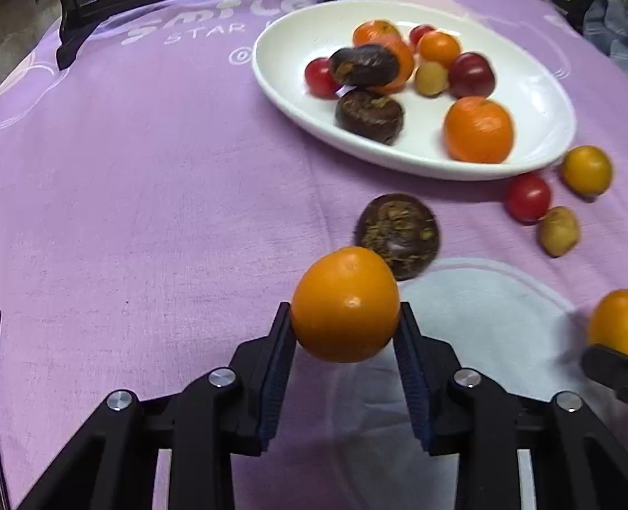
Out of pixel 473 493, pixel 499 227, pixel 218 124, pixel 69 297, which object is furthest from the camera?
pixel 218 124

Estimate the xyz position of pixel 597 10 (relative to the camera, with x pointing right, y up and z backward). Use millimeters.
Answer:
(881, 757, -588)

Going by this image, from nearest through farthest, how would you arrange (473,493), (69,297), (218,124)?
(473,493), (69,297), (218,124)

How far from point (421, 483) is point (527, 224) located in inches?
6.21

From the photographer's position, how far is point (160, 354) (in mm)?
146

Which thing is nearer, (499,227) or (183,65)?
(499,227)

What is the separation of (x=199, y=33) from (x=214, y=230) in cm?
24.9

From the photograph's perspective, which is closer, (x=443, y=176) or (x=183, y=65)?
(x=443, y=176)

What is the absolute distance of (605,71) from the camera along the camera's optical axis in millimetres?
294

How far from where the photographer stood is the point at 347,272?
105mm

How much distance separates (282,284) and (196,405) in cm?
9.8

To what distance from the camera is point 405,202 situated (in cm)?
16.3

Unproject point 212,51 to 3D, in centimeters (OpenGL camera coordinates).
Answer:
(-9.9, 18.6, -27.2)

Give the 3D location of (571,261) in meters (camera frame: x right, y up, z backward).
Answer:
(0.156, -0.007, -0.168)

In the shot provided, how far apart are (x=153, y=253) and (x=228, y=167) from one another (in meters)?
0.069

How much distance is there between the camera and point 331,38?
273mm

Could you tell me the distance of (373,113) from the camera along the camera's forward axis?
0.610ft

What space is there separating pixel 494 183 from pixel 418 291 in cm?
9.8

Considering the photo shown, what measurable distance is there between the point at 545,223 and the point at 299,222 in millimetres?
140

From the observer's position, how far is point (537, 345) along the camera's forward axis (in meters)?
0.146

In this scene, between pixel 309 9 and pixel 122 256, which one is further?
pixel 309 9

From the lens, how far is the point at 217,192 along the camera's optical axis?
192 mm

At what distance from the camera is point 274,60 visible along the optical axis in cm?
23.1
